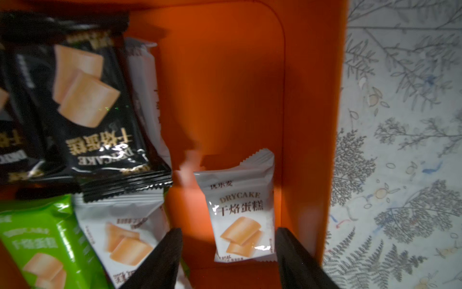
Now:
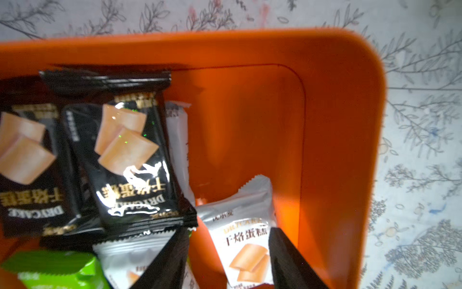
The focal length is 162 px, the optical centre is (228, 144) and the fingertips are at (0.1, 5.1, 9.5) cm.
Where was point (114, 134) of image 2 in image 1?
[71, 80]
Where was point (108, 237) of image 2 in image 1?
[80, 189]
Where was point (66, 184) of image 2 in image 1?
[26, 129]
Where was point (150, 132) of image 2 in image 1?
[110, 76]
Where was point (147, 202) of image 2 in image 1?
[115, 156]
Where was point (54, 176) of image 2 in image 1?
[11, 119]
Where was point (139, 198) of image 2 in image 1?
[106, 151]
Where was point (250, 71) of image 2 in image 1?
[221, 9]
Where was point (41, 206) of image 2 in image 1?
[3, 150]
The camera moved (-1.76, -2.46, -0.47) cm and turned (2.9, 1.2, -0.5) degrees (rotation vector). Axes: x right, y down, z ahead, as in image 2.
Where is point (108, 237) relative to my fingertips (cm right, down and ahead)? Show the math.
Same point in image 1: (80, 189)
Lens distortion: small, but non-square pixels can throw off triangulation
Depth ≈ 9.3 cm
Right of the camera ≈ -6.9 cm
Down from the camera ≈ 5.0 cm
Offset = (right, down, depth) − fingertips = (-6.9, 5.0, 9.3) − (0.1, 5.1, 9.5) = (-7.0, -0.1, -0.2) cm
Between the fingers? no
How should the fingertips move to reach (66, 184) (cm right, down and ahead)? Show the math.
Same point in image 1: (26, 129)
Lens distortion: small
Corrected for the turn = (26, 129) rotated by (-2.9, -1.2, 0.5) degrees = (18, 135)
Parallax in y = 135 − 184 = -49 px
Pixels from centre = 135 − 144 = -9 px
Depth = (focal length × move down − pixels from centre × move ahead) ÷ parallax = (162 × (-2.46) − (-9) × (-0.47)) ÷ (-49) = (-398.52 − 4.23) ÷ (-49) = -402.75 ÷ (-49) = 8.2 cm
Right of the camera ≈ -8.3 cm
Down from the camera ≈ 1.9 cm
Offset = (right, down, depth) − fingertips = (-8.3, 1.9, 8.2) − (0.1, 5.1, 9.5) = (-8.4, -3.2, -1.3) cm
Between the fingers? no
